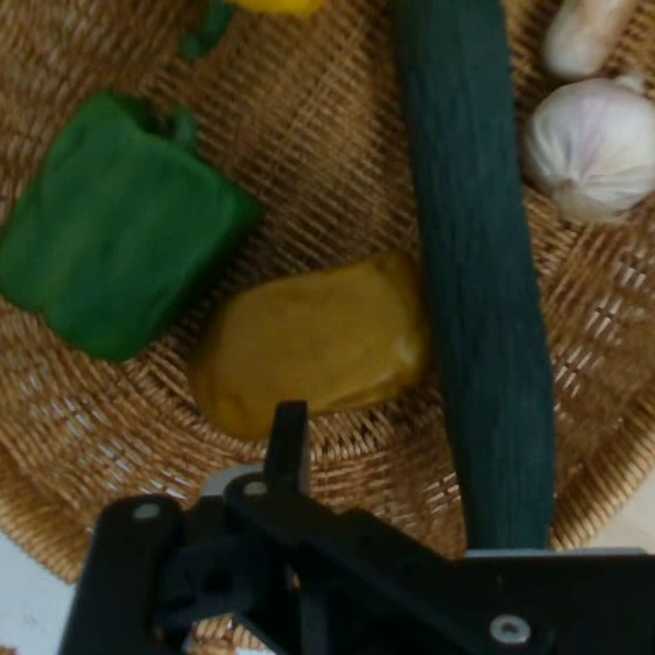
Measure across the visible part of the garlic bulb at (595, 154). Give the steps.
Actual span ~ 5.1 cm
Edges: (575, 82), (615, 221)
Span in the image = sqrt((615 - 575)**2 + (221 - 82)**2) = 145 px
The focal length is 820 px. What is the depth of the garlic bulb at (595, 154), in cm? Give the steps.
Depth = focal length * actual span / span in the image = 820 * 5.1 / 145 = 28.8 cm
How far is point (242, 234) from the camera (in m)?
0.284
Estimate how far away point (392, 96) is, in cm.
32.7
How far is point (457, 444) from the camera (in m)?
0.256
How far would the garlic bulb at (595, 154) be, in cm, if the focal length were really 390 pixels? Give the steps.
Depth = focal length * actual span / span in the image = 390 * 5.1 / 145 = 13.7 cm
